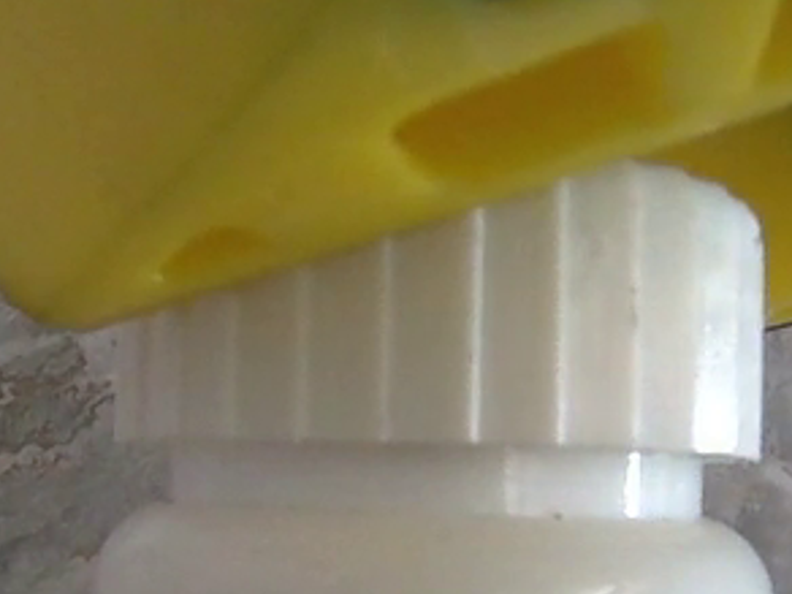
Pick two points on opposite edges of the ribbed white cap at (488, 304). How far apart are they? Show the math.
Real span ≈ 3.2 cm
Endpoints: (207, 296), (760, 312)
Span in pixels = sqrt((760 - 207)^2 + (312 - 296)^2) = 553 px
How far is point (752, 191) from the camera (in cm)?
11.3
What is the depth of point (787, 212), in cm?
11.2
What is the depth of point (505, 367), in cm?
5.3
